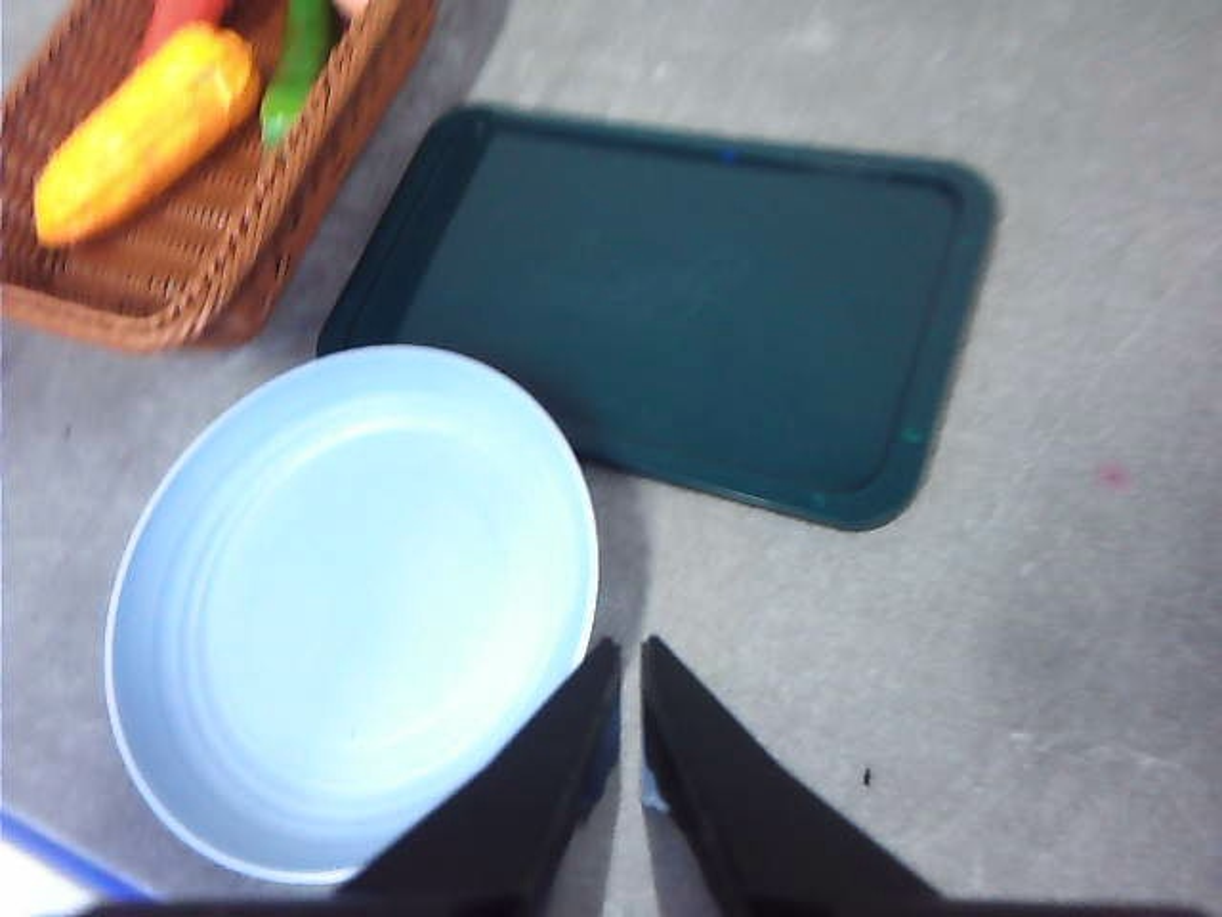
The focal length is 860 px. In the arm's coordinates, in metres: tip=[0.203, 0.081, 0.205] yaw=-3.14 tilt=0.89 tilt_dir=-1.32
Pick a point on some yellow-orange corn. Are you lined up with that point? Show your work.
Yellow-orange corn: pixel (146, 130)
Going straight down, the gripper lands at: (782, 800)
Error right in the image ≈ -0.273 m
Error up in the image ≈ 0.295 m
Image right, in the arm's axes = (cos(yaw), sin(yaw)) = (cos(-3.14), sin(-3.14)) = (-1.000, -0.002)
Image up, in the arm's axes = (-sin(yaw), cos(yaw)) = (0.002, -1.000)
Move = error right × image right + error up × image up = -0.273 × (-1.000, -0.002) + 0.295 × (0.002, -1.000) = (0.274, -0.294) m
New position = tip + move = (0.203, 0.081) + (0.274, -0.294) = (0.477, -0.213) m
Distance to move = √(0.274² + (-0.294)²) = 0.402 m
Lined up (within 0.02 m)? 0.402 ≥ 0.02, so no
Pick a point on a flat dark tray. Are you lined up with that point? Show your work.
Flat dark tray: pixel (688, 308)
Going straight down, the gripper lands at: (782, 800)
Error right in the image ≈ -0.024 m
Error up in the image ≈ 0.190 m
Image right, in the arm's axes = (cos(yaw), sin(yaw)) = (cos(-3.14), sin(-3.14)) = (-1.000, -0.002)
Image up, in the arm's axes = (-sin(yaw), cos(yaw)) = (0.002, -1.000)
Move = error right × image right + error up × image up = -0.024 × (-1.000, -0.002) + 0.190 × (0.002, -1.000) = (0.024, -0.190) m
New position = tip + move = (0.203, 0.081) + (0.024, -0.190) = (0.227, -0.109) m
Distance to move = √(0.024² + (-0.190)²) = 0.192 m
Lined up (within 0.02 m)? 0.192 ≥ 0.02, so no
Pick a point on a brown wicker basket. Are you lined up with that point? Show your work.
Brown wicker basket: pixel (115, 287)
Going straight down, the gripper lands at: (782, 800)
Error right in the image ≈ -0.311 m
Error up in the image ≈ 0.241 m
Image right, in the arm's axes = (cos(yaw), sin(yaw)) = (cos(-3.14), sin(-3.14)) = (-1.000, -0.002)
Image up, in the arm's axes = (-sin(yaw), cos(yaw)) = (0.002, -1.000)
Move = error right × image right + error up × image up = -0.311 × (-1.000, -0.002) + 0.241 × (0.002, -1.000) = (0.311, -0.240) m
New position = tip + move = (0.203, 0.081) + (0.311, -0.240) = (0.514, -0.159) m
Distance to move = √(0.311² + (-0.240)²) = 0.393 m
Lined up (within 0.02 m)? 0.393 ≥ 0.02, so no
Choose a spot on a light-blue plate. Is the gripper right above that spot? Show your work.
Light-blue plate: pixel (346, 602)
Going straight down, the gripper lands at: (782, 800)
Error right in the image ≈ -0.167 m
Error up in the image ≈ 0.075 m
Image right, in the arm's axes = (cos(yaw), sin(yaw)) = (cos(-3.14), sin(-3.14)) = (-1.000, -0.002)
Image up, in the arm's axes = (-sin(yaw), cos(yaw)) = (0.002, -1.000)
Move = error right × image right + error up × image up = -0.167 × (-1.000, -0.002) + 0.075 × (0.002, -1.000) = (0.167, -0.075) m
New position = tip + move = (0.203, 0.081) + (0.167, -0.075) = (0.370, 0.006) m
Distance to move = √(0.167² + (-0.075)²) = 0.183 m
Lined up (within 0.02 m)? 0.183 ≥ 0.02, so no
